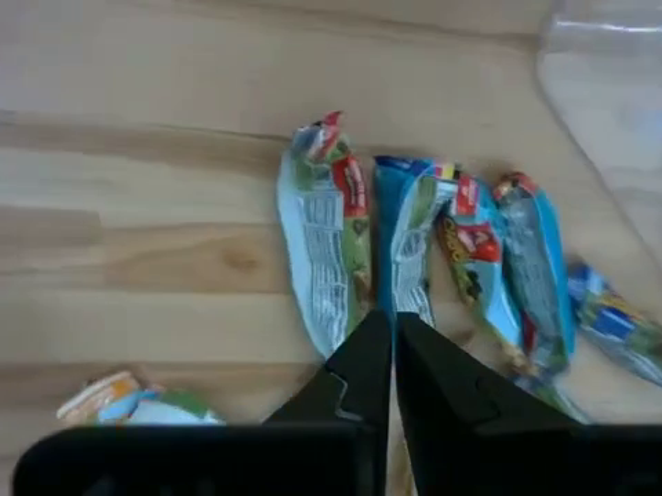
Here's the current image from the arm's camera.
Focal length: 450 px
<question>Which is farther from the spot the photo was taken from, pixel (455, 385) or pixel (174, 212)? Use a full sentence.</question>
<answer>For pixel (455, 385) versus pixel (174, 212), the deeper object is pixel (174, 212).</answer>
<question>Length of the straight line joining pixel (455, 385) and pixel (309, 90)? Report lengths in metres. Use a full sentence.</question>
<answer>Between pixel (455, 385) and pixel (309, 90), the distance is 0.173 m.</answer>
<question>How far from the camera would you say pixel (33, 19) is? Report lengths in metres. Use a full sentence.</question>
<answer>The photo places pixel (33, 19) at a depth of 0.189 m.</answer>
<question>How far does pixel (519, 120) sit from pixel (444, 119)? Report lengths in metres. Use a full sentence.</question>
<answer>The 3D distance between pixel (444, 119) and pixel (519, 120) comes to 0.040 m.</answer>
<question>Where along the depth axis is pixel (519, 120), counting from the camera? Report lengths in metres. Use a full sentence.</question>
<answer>The range from the camera to pixel (519, 120) is 0.225 m.</answer>
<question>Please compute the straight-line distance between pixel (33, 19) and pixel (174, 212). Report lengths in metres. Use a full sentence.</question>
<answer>The Euclidean distance from pixel (33, 19) to pixel (174, 212) measures 0.096 m.</answer>
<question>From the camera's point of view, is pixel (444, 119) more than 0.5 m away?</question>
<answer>no</answer>
